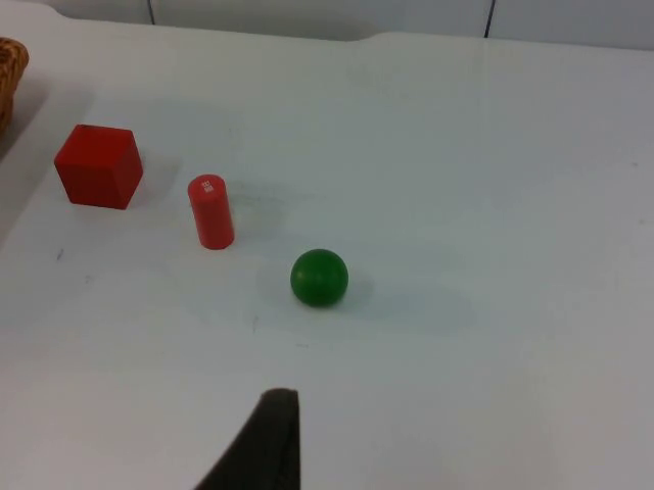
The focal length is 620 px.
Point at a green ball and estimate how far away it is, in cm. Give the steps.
Pixel: (319, 278)
Endpoints: (290, 278), (348, 278)
Size in pixels = 348 - 290 = 58 px
Actual size: about 4.3 cm
Distance = focal length * actual size / size in pixels = 620 * 4.3 / 58 = 46.0 cm
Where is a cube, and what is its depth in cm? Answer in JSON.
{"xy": [99, 166], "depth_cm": 50.4}
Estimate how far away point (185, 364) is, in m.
0.44
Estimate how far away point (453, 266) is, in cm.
50.1
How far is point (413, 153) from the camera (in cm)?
59.2
